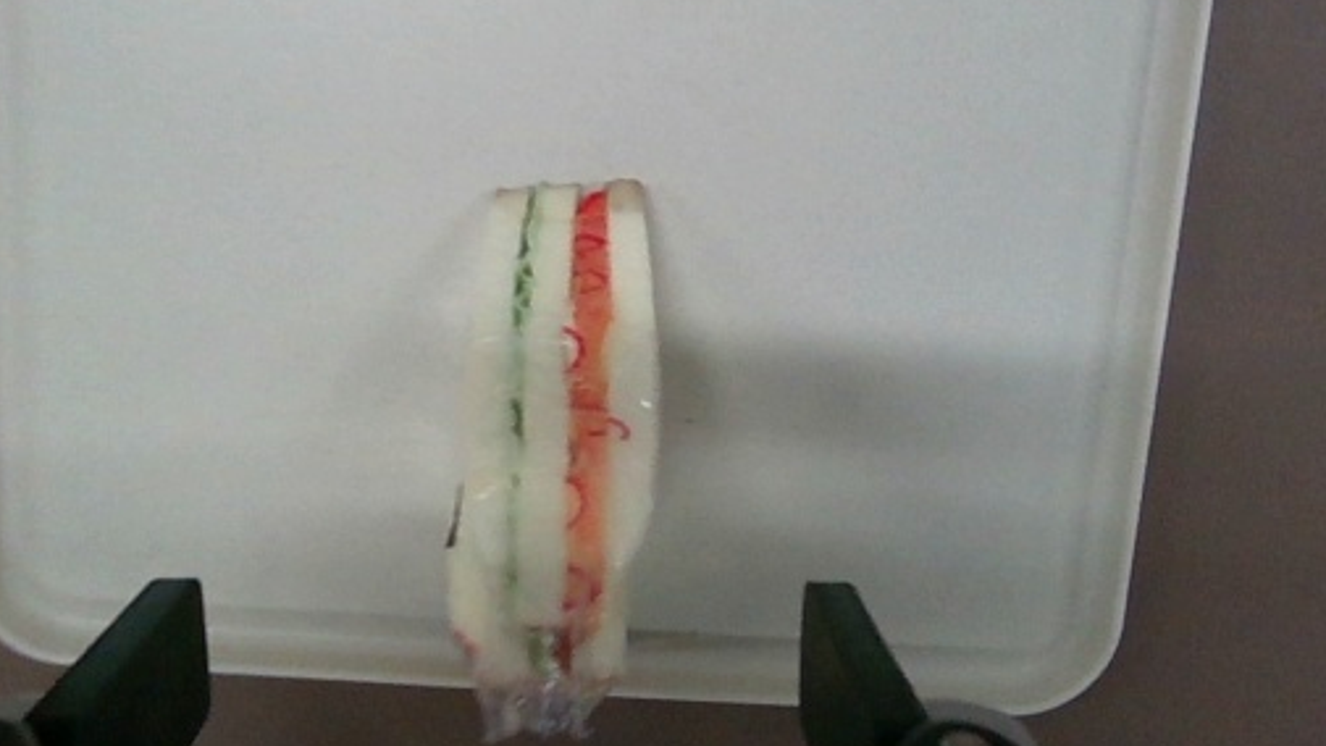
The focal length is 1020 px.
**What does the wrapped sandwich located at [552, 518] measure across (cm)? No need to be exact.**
5

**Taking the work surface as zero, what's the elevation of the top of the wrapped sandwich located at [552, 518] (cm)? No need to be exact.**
10

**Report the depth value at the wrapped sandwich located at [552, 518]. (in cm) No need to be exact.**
25

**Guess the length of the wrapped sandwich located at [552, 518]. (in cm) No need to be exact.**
15

